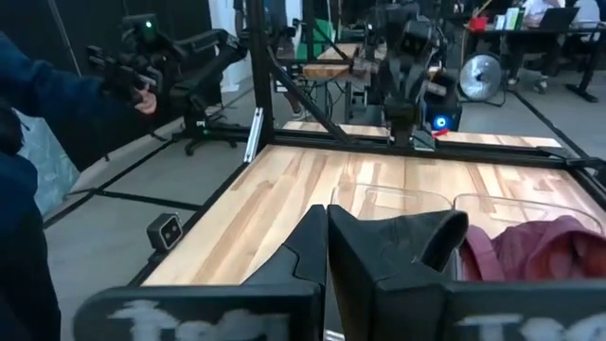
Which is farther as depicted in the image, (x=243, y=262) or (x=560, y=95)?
(x=560, y=95)

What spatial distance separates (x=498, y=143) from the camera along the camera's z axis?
31.93 inches

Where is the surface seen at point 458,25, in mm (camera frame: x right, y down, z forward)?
(2068, -1900, 4023)

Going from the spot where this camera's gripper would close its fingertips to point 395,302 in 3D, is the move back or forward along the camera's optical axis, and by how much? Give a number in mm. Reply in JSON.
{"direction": "back", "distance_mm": 60}

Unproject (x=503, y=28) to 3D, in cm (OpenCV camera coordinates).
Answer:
(242.9, -169.3, 367.3)

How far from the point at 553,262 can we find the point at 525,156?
19.22 inches

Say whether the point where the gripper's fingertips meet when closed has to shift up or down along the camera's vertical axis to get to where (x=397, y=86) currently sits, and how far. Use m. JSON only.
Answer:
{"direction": "up", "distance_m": 0.160}

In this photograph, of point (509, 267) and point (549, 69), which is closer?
point (509, 267)

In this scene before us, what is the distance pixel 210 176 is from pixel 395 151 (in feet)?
6.286

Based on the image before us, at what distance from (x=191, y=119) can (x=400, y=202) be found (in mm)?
648

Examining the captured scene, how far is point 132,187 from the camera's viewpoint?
7.677 feet

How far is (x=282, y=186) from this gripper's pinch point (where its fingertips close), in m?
0.574

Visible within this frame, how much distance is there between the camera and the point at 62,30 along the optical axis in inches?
81.99

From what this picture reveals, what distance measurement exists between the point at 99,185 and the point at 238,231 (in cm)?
233.5

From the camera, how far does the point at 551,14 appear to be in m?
3.538

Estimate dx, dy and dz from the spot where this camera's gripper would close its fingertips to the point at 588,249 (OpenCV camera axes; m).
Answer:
(0.286, 0.064, 0.206)

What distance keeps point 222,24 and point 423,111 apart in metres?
3.473

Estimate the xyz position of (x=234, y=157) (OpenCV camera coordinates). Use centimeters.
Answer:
(-59.3, -10.3, 271.8)

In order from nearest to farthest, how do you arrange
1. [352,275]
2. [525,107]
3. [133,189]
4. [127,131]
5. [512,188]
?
[352,275], [512,188], [133,189], [127,131], [525,107]

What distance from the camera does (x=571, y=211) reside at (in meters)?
0.560

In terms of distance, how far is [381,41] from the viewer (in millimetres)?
560

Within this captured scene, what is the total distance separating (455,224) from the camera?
35.8cm

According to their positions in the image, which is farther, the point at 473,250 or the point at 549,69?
the point at 549,69

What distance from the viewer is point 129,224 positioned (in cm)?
194.1

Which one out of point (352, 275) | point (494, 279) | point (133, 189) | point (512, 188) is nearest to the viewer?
point (352, 275)

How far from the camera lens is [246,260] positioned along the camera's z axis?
0.490 metres

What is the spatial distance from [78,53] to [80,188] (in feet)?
3.284
